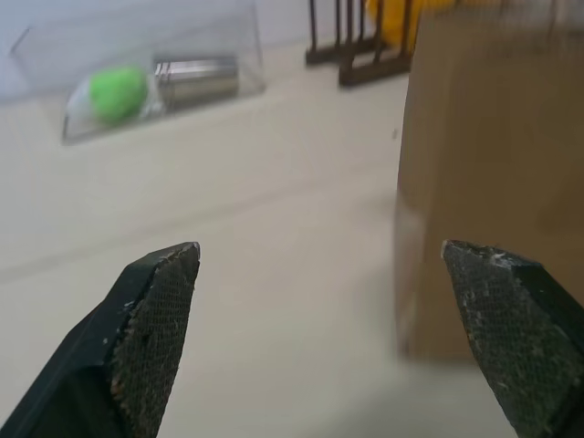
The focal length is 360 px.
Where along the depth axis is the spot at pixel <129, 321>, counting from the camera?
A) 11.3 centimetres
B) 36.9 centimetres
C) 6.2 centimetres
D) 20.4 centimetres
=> C
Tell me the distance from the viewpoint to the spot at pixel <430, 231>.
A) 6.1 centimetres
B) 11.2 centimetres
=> B
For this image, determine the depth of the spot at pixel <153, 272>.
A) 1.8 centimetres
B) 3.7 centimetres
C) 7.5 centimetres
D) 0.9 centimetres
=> C
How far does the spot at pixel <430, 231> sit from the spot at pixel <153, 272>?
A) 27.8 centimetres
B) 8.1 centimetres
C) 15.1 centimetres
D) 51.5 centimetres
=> B
